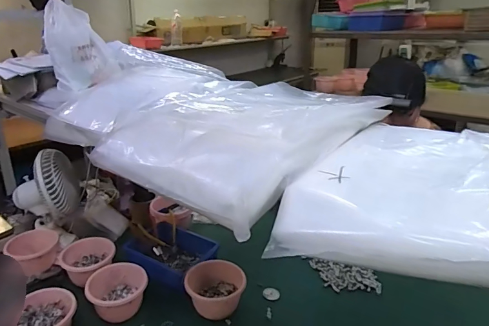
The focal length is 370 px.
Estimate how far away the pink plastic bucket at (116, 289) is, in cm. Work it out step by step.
Endpoints: (84, 287), (146, 287)
True size ~ 16.0 cm
Apparent size = 146 - 84 = 62 px
Depth = focal length * true size / apparent size = 370 * 16.0 / 62 = 95.5 cm
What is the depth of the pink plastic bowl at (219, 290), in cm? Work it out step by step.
Endpoints: (183, 284), (246, 284)
True size ~ 15.9 cm
Apparent size = 246 - 183 = 63 px
Depth = focal length * true size / apparent size = 370 * 15.9 / 63 = 93.4 cm
